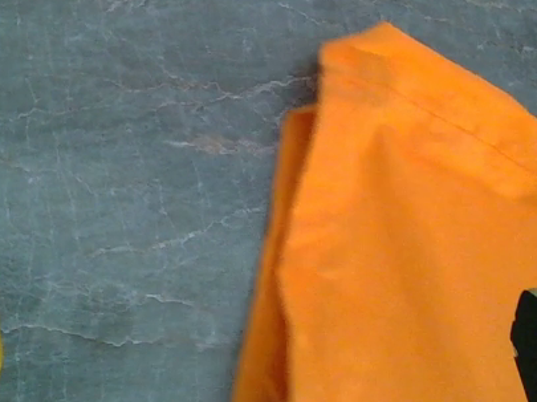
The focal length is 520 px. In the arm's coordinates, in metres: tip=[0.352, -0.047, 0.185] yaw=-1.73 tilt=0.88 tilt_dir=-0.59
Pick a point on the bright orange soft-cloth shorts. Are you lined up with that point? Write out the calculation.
Bright orange soft-cloth shorts: at (428, 202)
Where the gripper would land, going straight down: (91, 308)
Error right in the image ~ 0.188 m
Error up in the image ~ 0.058 m
Image right, in the arm's axes = (cos(yaw), sin(yaw)) = (cos(-1.73), sin(-1.73)) = (-0.159, -0.987)
Image up, in the arm's axes = (-sin(yaw), cos(yaw)) = (0.987, -0.159)
Move = error right * image right + error up * image up = 0.188 * (-0.159, -0.987) + 0.058 * (0.987, -0.159) = (0.027, -0.195) m
Goal = tip + move = (0.352, -0.047) + (0.027, -0.195) = (0.379, -0.242) m
Distance to move = sqrt(0.027**2 + (-0.195)**2) = 0.197 m
Lined up (within 0.02 m)? 0.197 >= 0.02, so no
